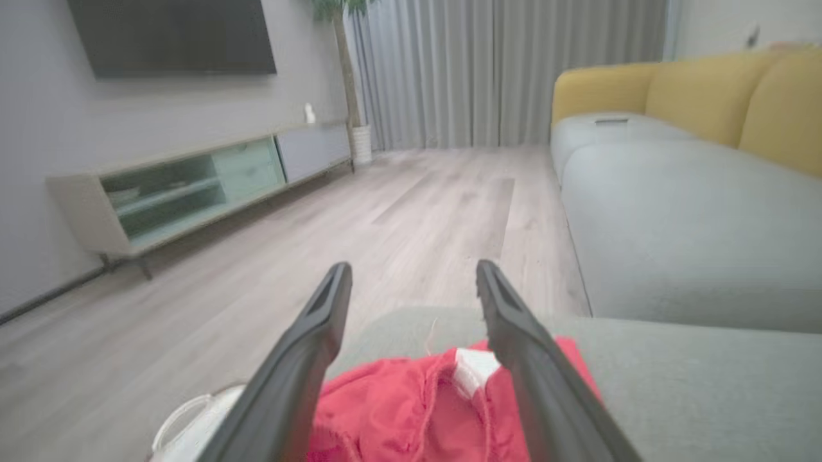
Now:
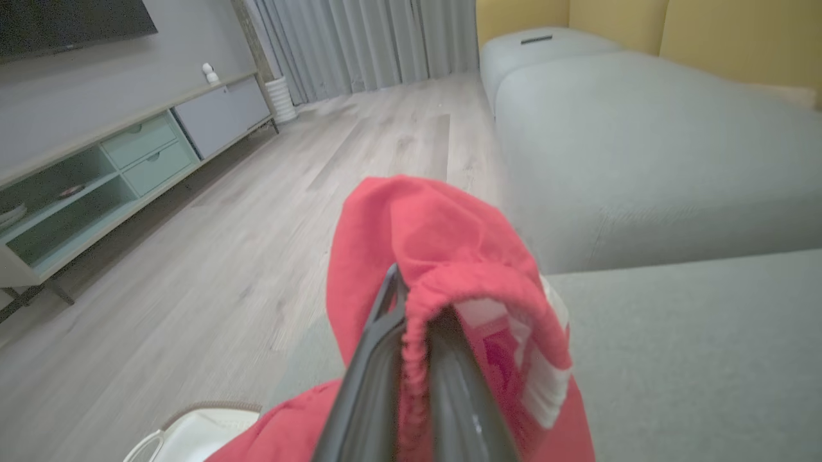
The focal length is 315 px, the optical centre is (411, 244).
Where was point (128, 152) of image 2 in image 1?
[231, 164]
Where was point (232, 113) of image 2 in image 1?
[320, 148]
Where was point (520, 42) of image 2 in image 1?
[595, 122]
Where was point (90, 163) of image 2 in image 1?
[198, 167]
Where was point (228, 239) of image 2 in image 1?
[294, 252]
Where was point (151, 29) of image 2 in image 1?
[272, 70]
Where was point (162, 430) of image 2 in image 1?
[211, 395]
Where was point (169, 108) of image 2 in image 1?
[273, 135]
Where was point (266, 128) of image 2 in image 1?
[344, 165]
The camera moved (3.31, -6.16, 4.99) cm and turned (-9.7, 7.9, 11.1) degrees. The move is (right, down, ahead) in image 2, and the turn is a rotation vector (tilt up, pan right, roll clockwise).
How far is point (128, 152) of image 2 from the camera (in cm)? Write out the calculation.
Same point in image 1: (231, 164)
Lens distortion: too large to triangulate
Depth by eye ≈ 148.9 cm
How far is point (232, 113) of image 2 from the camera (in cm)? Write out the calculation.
Same point in image 1: (320, 148)
Lens distortion: small
Without the rotation = (320, 148) rotated by (9.7, -7.9, -11.1) degrees = (238, 106)
Disparity in y = 106 - 113 = -7 px, too small to triangulate
Depth by eye ≈ 217.8 cm
